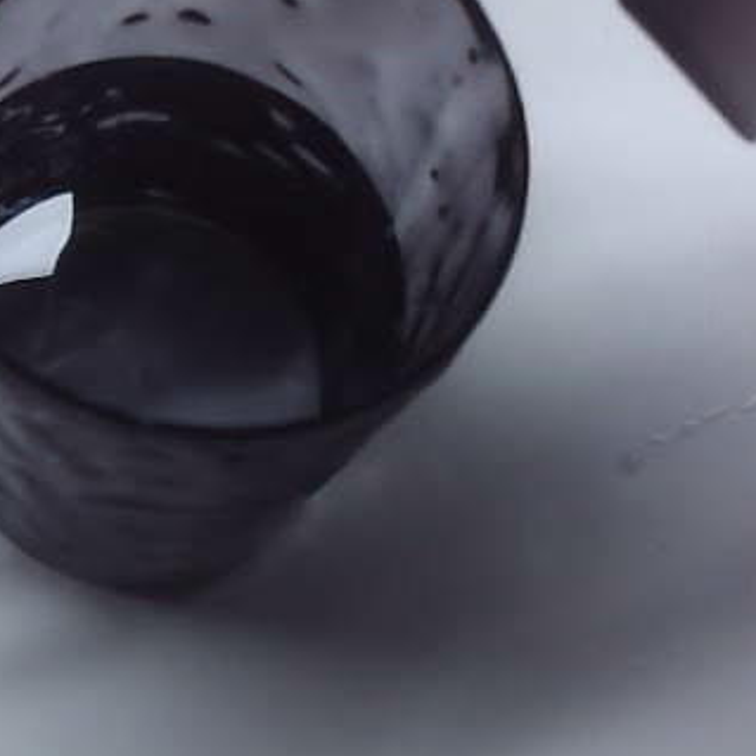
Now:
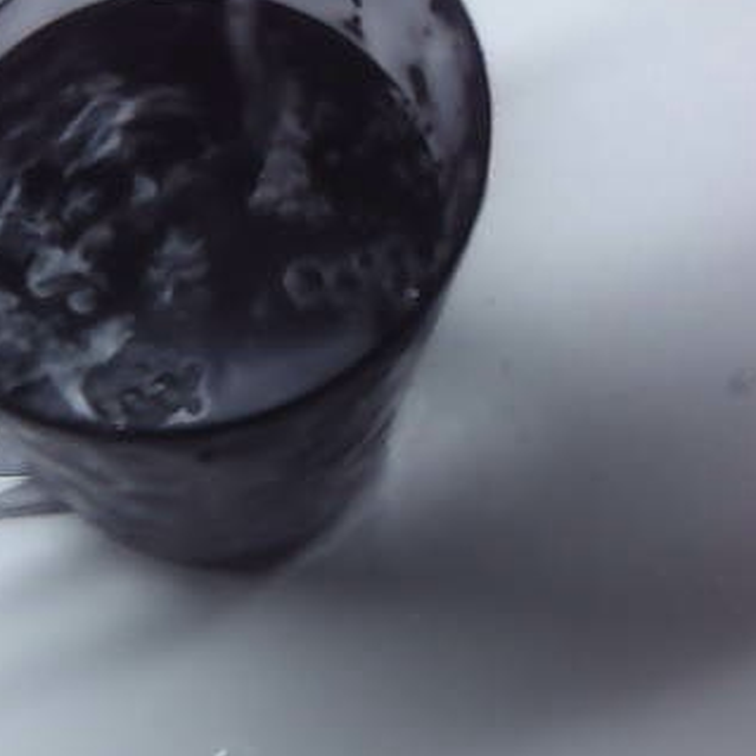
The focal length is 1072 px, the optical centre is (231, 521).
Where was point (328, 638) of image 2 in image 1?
[238, 672]
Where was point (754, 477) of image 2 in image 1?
[636, 550]
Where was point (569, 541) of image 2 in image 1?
[472, 595]
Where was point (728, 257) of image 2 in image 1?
[622, 346]
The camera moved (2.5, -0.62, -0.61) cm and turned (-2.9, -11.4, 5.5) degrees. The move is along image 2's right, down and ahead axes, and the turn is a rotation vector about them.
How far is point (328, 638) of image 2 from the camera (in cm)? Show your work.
Match in image 1: (238, 672)
Lens distortion: small
Corrected for the turn = (238, 672) rotated by (2.9, 11.4, -5.5) degrees = (466, 608)
Parallax in x = 466 - 328 = 138 px
Pixels from centre = 466 - 231 = 235 px
Depth = (focal length * move right - pixels from centre * move ahead) / parallax = (1072 * 2.5 - 235 * (-0.61)) / 138 = (2680 - (-143.35)) / 138 = 2823.35 / 138 = 20.5 cm
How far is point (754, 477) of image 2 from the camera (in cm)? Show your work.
Match in image 1: (636, 550)
Lens distortion: small
Corrected for the turn = (636, 550) rotated by (2.9, 11.4, -5.5) degrees = (902, 442)
Parallax in x = 902 - 754 = 148 px
Pixels from centre = 902 - 231 = 671 px
Depth = (focal length * move right - pixels from centre * move ahead) / parallax = (1072 * 2.5 - 671 * (-0.61)) / 148 = (2680 - (-409.31)) / 148 = 3089.31 / 148 = 20.9 cm
